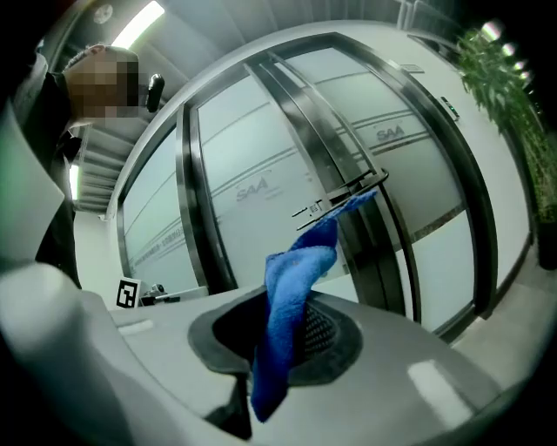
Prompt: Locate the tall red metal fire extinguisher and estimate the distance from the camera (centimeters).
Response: No tall red metal fire extinguisher in this image.

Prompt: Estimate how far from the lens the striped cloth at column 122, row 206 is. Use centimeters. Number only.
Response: Not in view.

